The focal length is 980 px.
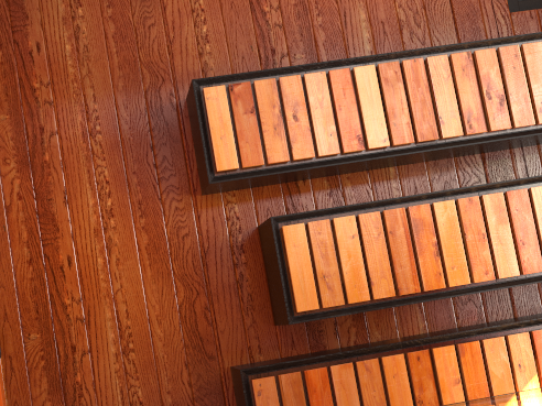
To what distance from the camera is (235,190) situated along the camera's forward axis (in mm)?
3813

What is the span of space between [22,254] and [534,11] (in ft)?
7.56

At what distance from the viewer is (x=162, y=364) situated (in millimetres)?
3683

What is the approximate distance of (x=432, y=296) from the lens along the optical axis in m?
3.58

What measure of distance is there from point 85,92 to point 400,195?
131cm

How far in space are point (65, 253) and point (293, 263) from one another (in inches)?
34.7

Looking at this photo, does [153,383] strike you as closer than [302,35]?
Yes

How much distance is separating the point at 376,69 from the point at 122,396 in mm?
1546

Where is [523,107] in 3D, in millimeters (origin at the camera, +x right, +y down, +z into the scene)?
(940, -358, 3704)

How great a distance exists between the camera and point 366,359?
11.5 ft

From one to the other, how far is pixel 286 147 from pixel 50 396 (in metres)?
1.27

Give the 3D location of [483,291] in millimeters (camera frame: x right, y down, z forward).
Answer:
(767, 319, 3605)

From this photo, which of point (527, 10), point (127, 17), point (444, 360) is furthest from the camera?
point (527, 10)

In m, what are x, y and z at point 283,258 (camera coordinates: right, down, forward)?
(0.04, 0.20, 3.52)

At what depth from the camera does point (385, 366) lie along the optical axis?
11.5 ft

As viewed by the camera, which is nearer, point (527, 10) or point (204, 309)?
point (204, 309)

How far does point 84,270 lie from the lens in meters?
3.68

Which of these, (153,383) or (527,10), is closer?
(153,383)

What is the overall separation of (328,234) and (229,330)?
0.56m

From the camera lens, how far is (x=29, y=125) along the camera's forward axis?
372cm

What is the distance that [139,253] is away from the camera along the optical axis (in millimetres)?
3725

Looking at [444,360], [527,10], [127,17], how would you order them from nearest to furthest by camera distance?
[444,360]
[127,17]
[527,10]

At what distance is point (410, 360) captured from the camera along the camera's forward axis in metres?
3.51
